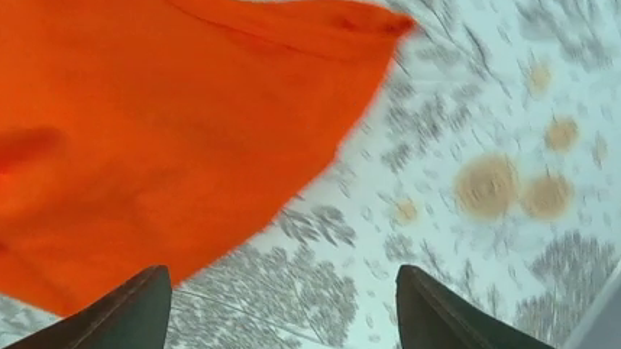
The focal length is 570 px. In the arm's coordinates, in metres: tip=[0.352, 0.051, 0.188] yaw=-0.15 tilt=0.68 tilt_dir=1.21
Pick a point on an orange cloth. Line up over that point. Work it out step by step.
Orange cloth: pixel (62, 118)
Spot straight below the gripper: (236, 178)
Gap right in the picture ≈ -0.083 m
Gap up in the picture ≈ 0.034 m
Picture right, in the arm's axes = (cos(yaw), sin(yaw)) = (cos(-0.15), sin(-0.15)) = (0.989, -0.149)
Picture up, in the arm's axes = (-sin(yaw), cos(yaw)) = (0.149, 0.989)
Move = gap right * picture right + gap up * picture up = -0.083 * (0.989, -0.149) + 0.034 * (0.149, 0.989) = (-0.077, 0.046) m
New position = tip + move = (0.352, 0.051) + (-0.077, 0.046) = (0.275, 0.097) m
Length of the move = sqrt((-0.077)^2 + 0.046^2) = 0.090 m
Lined up before the move (within 0.02 m)? 0.090 >= 0.02, so no
